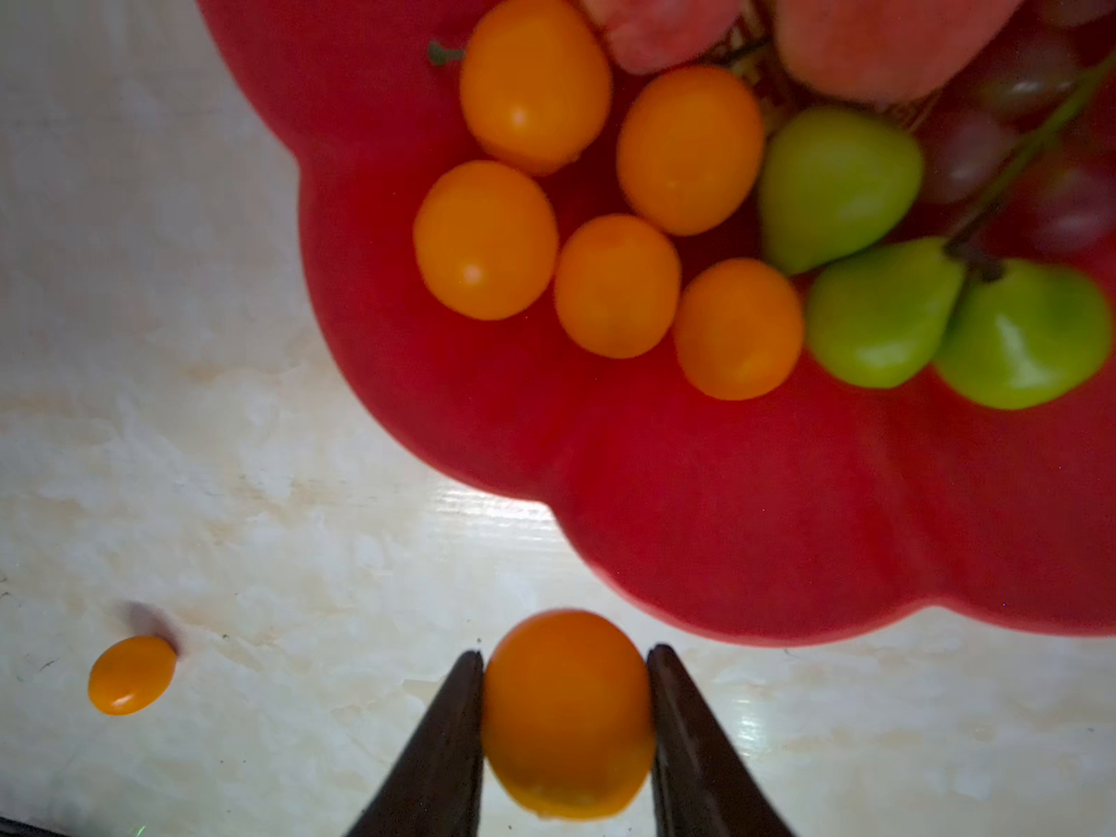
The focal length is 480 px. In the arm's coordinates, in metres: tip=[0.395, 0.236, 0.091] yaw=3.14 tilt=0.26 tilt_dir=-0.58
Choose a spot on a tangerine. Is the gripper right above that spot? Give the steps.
Tangerine: at (566, 714)
Where the gripper would land: (562, 675)
Error right in the picture ≈ 0.004 m
Error up in the picture ≈ 0.008 m (measured parallel to the ground, though from here the point appears below the landing spot)
Picture right, in the arm's axes = (cos(yaw), sin(yaw)) = (cos(3.14), sin(3.14)) = (-1.000, 0.002)
Picture up, in the arm's axes = (-sin(yaw), cos(yaw)) = (-0.002, -1.000)
Move = error right * picture right + error up * picture up = 0.004 * (-1.000, 0.002) + 0.008 * (-0.002, -1.000) = (-0.004, -0.008) m
Target = tip + move = (0.395, 0.236) + (-0.004, -0.008) = (0.391, 0.228) m
Distance to move = sqrt((-0.004)^2 + (-0.008)^2) = 0.009 m
Lined up (within 0.02 m)? 0.009 < 0.02, so yes
